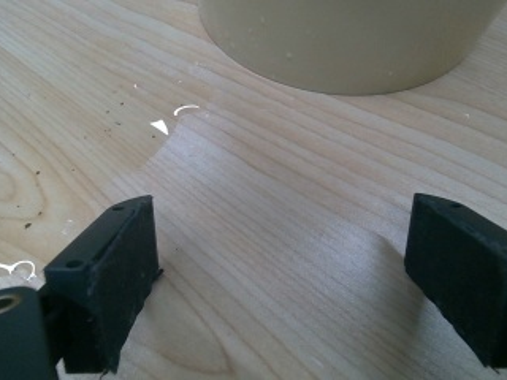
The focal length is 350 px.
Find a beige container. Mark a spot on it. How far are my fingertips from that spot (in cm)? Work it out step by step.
Where the fingertips would meet: pixel (280, 209), depth ~ 11.2 cm
Beige container: pixel (333, 46), depth ~ 11.8 cm
Forward = object depth - fingertip depth = 11.8 - 11.2 = 0.6 cm
Right of the fingertips ~ 1.9 cm
Down from the fingertips ~ -5.6 cm
Distance = sqrt(forward**2 + right**2 + down**2) = sqrt(0.6**2 + 1.9**2 + (-5.6)**2) = 5.9 cm
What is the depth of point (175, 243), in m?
0.11
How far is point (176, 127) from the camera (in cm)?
12.9
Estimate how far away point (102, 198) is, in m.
0.11
